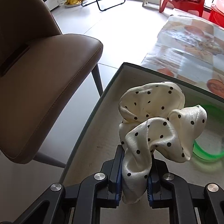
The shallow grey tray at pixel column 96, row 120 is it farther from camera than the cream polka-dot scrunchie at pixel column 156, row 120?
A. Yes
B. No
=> A
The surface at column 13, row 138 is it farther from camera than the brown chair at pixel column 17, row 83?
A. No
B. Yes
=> A
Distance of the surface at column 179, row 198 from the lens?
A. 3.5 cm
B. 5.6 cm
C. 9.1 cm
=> B
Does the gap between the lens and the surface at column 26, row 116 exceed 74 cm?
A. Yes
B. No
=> B
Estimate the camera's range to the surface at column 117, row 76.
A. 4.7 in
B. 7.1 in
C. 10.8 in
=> B
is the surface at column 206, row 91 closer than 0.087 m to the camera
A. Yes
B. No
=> B
